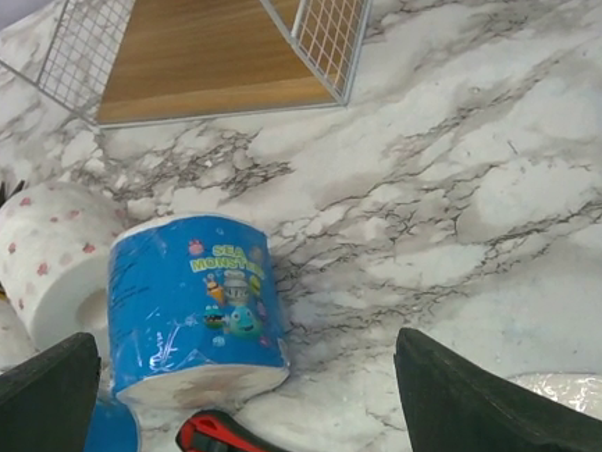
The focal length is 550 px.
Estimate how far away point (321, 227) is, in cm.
40.1
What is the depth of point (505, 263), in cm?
32.4
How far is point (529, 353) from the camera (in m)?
0.303
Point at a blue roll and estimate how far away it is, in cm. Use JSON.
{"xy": [196, 326], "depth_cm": 31.1}
